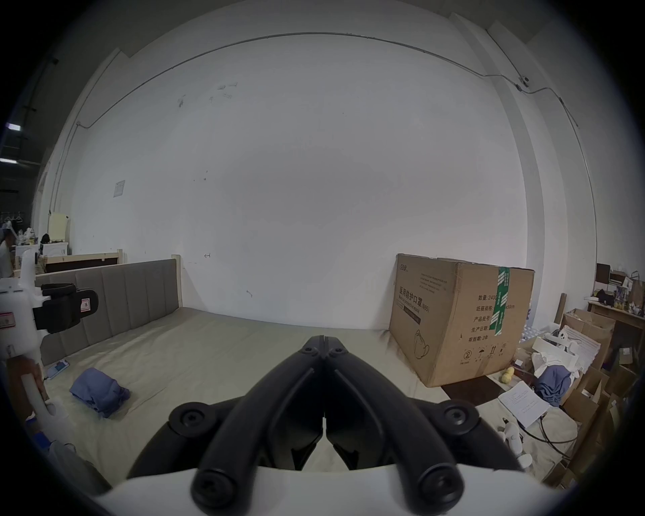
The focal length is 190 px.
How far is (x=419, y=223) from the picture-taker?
113.1 cm

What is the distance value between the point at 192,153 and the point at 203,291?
3.497 ft

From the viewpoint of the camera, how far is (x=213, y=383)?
51.2 centimetres

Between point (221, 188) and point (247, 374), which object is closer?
point (247, 374)

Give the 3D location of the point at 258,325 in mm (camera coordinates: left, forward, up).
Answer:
(392, 1095, -413)

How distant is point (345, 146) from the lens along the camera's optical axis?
110.6 centimetres

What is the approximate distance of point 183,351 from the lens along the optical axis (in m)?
0.641

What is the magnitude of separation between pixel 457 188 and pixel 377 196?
0.645 meters

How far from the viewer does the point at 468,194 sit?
1.097 metres

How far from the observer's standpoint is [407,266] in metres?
0.980

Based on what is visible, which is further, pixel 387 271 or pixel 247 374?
pixel 387 271

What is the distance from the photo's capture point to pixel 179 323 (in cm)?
89.5

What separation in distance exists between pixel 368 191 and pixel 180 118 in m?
1.793

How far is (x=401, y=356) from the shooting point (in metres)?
0.816

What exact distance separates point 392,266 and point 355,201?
18.62 inches

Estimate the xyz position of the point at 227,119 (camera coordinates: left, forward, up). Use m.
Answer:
(0.734, 1.100, 1.077)

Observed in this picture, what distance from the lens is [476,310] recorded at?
0.533 metres

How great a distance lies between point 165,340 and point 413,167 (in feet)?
5.829

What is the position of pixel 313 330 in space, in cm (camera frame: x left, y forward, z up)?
(5.1, 110.7, -43.6)

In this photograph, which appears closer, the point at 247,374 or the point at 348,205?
the point at 247,374

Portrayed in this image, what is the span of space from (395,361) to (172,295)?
145.6cm
